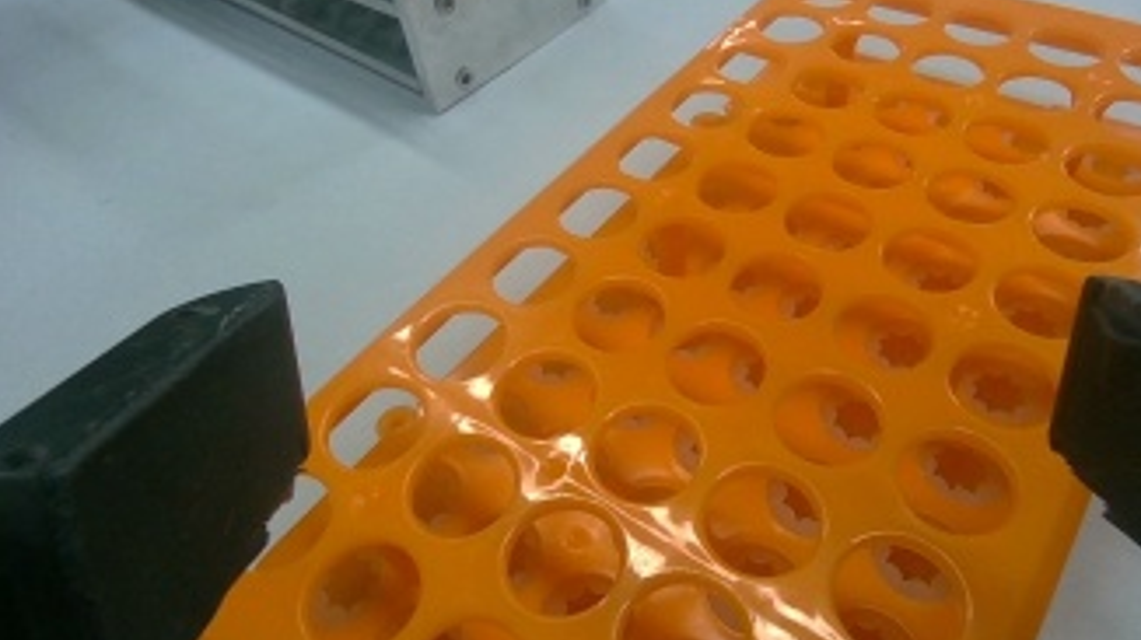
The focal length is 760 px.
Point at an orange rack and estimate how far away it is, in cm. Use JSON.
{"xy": [698, 512], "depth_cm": 12.2}
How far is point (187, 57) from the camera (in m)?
0.337
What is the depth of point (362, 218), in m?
0.253
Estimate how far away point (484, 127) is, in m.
0.280
